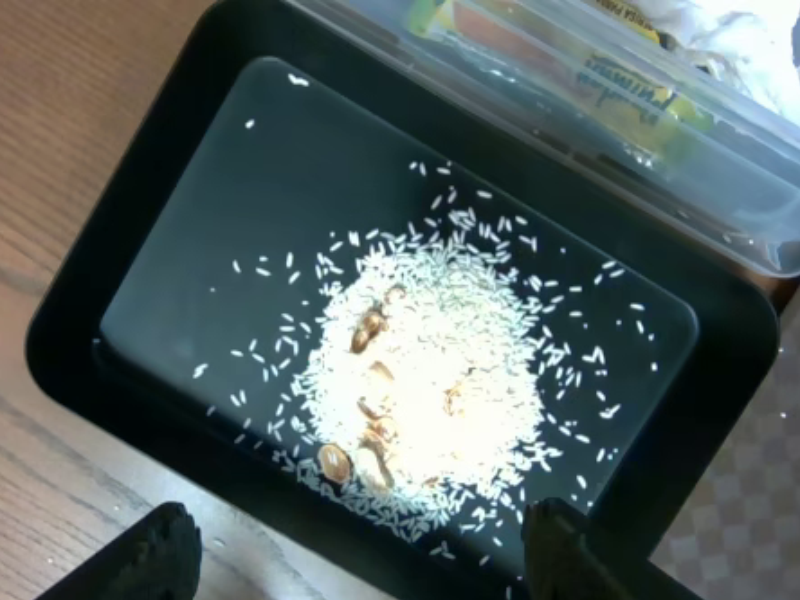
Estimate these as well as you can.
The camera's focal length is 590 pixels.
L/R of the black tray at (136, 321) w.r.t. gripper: Left.
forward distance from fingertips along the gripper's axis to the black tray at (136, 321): 17.8 cm.
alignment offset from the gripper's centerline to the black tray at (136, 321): Left: 10.3 cm; down: 4.8 cm.
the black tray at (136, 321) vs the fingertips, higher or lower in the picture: Higher.
